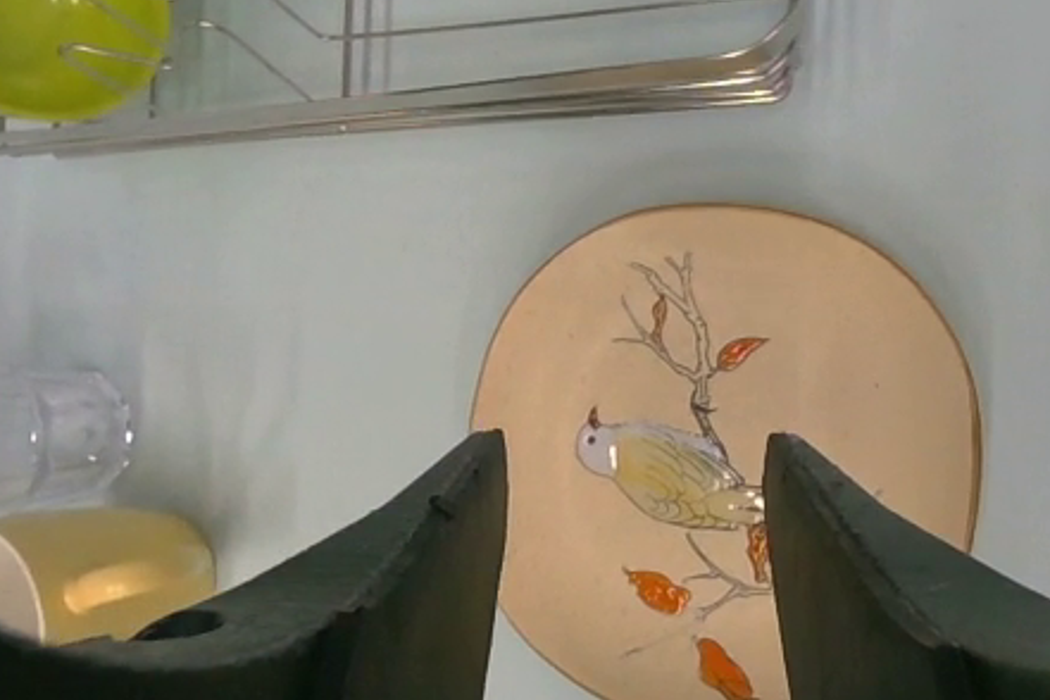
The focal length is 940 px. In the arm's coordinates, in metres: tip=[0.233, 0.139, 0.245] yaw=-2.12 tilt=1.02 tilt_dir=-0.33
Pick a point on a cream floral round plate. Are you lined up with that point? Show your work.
Cream floral round plate: at (691, 332)
Going straight down, the gripper lands at: (833, 443)
Gap right in the image ≈ -0.053 m
Gap up in the image ≈ 0.045 m
Image right, in the arm's axes = (cos(yaw), sin(yaw)) = (cos(-2.12), sin(-2.12)) = (-0.522, -0.853)
Image up, in the arm's axes = (-sin(yaw), cos(yaw)) = (0.853, -0.522)
Move = gap right × image right + gap up × image up = -0.053 × (-0.522, -0.853) + 0.045 × (0.853, -0.522) = (0.066, 0.022) m
Goal = tip + move = (0.233, 0.139) + (0.066, 0.022) = (0.299, 0.161) m
Distance to move = √(0.066² + 0.022²) = 0.070 m
Lined up (within 0.02 m)? 0.070 ≥ 0.02, so no
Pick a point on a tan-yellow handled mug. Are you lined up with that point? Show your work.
Tan-yellow handled mug: at (67, 575)
Going straight down, the gripper lands at: (833, 443)
Gap right in the image ≈ -0.287 m
Gap up in the image ≈ -0.052 m
Image right, in the arm's axes = (cos(yaw), sin(yaw)) = (cos(-2.12), sin(-2.12)) = (-0.522, -0.853)
Image up, in the arm's axes = (-sin(yaw), cos(yaw)) = (0.853, -0.522)
Move = gap right × image right + gap up × image up = -0.287 × (-0.522, -0.853) + (-0.052) × (0.853, -0.522) = (0.105, 0.272) m
Goal = tip + move = (0.233, 0.139) + (0.105, 0.272) = (0.338, 0.411) m
Distance to move = √(0.105² + 0.272²) = 0.292 m
Lined up (within 0.02 m)? 0.292 ≥ 0.02, so no
